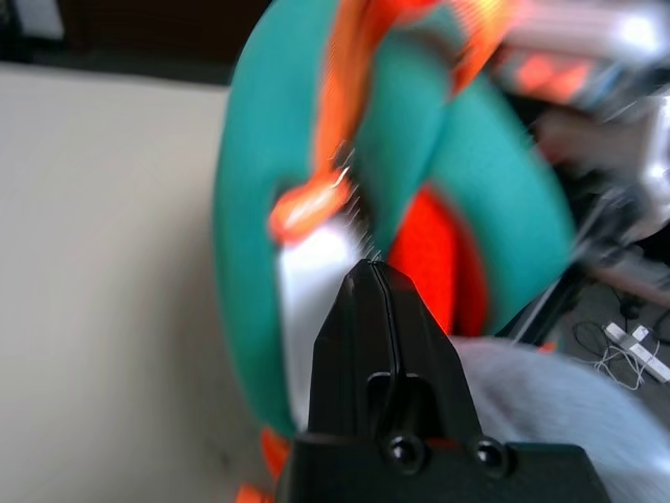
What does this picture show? A black gripper is in front of a blurry teal and orange object beside a pale surface, with metallic equipment and some cables on the floor to the right.
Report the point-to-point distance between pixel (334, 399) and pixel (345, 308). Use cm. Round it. 3 centimetres
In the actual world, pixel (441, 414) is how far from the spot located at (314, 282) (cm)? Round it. 6 centimetres
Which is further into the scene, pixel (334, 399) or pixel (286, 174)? pixel (286, 174)
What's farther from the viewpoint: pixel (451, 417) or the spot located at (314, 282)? the spot located at (314, 282)
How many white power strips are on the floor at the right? One
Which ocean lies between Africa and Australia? The Indian Ocean
